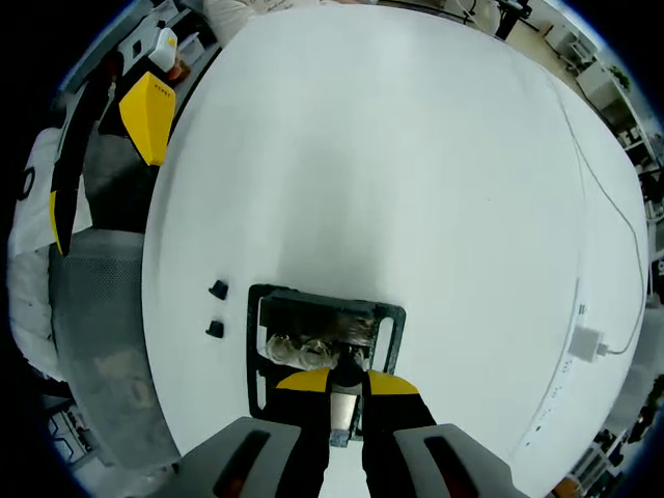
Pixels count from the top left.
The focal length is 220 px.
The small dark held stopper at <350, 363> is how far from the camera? I'd say 4.8 in.
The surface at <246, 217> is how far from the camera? I'd say 7.2 in.
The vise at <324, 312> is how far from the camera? I'd say 5.4 in.
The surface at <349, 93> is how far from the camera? I'd say 7.0 in.
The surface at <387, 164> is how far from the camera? I'd say 6.9 in.
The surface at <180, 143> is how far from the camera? I'd say 7.5 in.
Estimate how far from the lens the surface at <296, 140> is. About 7.1 in.
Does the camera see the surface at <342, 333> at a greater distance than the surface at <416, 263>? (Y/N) N
